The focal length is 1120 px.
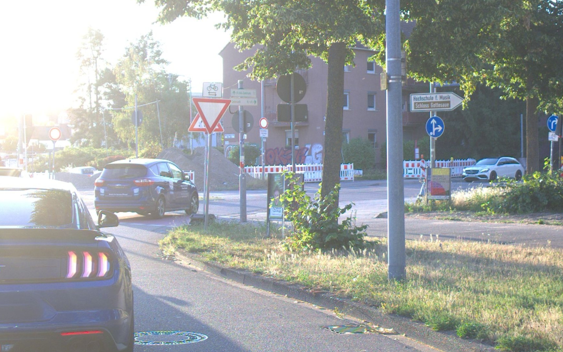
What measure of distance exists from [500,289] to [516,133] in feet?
227

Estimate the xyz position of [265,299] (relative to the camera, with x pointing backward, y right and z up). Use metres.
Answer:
(-12.42, -0.18, -1.36)

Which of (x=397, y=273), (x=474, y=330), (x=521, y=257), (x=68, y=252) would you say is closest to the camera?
(x=68, y=252)

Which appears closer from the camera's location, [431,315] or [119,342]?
[119,342]

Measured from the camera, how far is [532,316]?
9710 millimetres

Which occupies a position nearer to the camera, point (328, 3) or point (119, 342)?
point (119, 342)

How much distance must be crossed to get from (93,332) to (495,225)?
1703 cm

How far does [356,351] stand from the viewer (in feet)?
29.4

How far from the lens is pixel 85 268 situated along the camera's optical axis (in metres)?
7.12

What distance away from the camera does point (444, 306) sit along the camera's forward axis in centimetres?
1028

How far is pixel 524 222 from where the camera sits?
78.4ft

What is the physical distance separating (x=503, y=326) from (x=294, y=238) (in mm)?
11409

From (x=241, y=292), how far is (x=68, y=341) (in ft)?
20.5

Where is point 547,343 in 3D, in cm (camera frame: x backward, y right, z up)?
(-847, 201, -126)

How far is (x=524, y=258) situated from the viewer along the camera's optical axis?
15.4 meters

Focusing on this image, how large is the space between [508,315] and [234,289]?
445 cm

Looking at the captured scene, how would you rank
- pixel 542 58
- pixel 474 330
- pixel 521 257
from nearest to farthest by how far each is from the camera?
pixel 474 330 → pixel 521 257 → pixel 542 58

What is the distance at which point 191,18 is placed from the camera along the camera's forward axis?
18.9 meters

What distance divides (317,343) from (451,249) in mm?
8053

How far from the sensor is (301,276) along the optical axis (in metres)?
13.3

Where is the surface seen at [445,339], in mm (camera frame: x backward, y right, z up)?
(-8995, 1318, -1304)

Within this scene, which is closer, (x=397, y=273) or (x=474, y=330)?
(x=474, y=330)

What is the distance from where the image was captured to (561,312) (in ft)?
32.2
